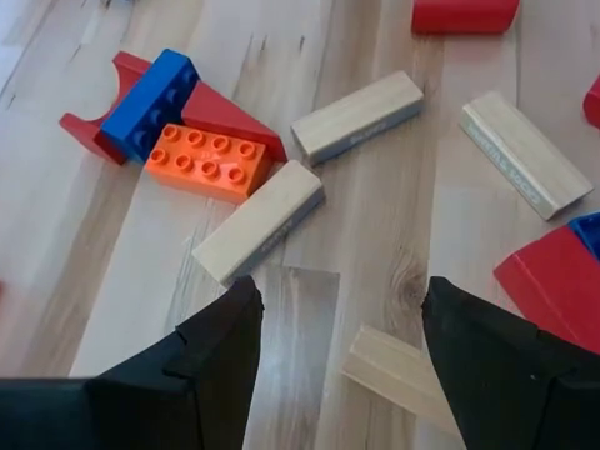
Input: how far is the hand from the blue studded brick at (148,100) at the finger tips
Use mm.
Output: around 183 millimeters
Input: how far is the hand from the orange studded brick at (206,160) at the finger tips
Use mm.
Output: around 141 millimeters
